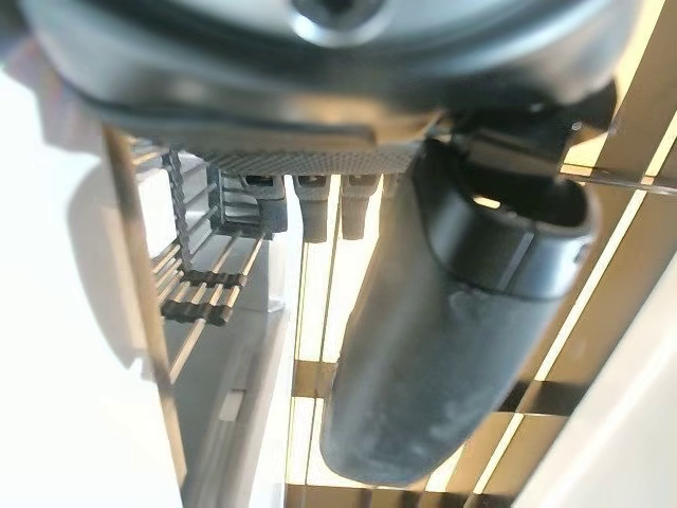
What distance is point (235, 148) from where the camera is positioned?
7.1 cm

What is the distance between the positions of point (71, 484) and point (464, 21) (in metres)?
0.12

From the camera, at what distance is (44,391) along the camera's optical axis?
0.209 feet

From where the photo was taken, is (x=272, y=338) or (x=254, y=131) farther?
(x=272, y=338)

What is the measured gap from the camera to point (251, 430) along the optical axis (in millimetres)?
386

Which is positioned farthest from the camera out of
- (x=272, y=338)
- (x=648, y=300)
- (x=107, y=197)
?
(x=648, y=300)

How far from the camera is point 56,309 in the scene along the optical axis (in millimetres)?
60

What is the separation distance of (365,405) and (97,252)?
0.07 meters

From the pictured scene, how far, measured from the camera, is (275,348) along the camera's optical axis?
0.52 m

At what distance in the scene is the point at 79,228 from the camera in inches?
2.64

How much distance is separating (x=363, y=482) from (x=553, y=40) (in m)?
0.10

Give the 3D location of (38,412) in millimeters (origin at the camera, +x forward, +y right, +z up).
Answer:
(68, -67, -31)

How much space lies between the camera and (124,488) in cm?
9.3

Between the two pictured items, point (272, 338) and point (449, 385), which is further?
point (272, 338)

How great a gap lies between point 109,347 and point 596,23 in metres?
0.11

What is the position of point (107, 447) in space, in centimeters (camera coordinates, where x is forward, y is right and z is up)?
(8.3, -6.4, -4.7)

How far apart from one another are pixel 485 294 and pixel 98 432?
96 millimetres

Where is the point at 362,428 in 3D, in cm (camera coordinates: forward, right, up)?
(7.3, 0.2, -3.6)

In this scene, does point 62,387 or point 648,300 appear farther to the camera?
point 648,300

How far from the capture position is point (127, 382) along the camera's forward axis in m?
0.09

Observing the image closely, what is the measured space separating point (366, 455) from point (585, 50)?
0.286 ft

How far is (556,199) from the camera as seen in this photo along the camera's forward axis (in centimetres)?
5.3

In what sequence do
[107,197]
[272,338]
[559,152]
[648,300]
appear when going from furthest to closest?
[648,300] → [272,338] → [107,197] → [559,152]
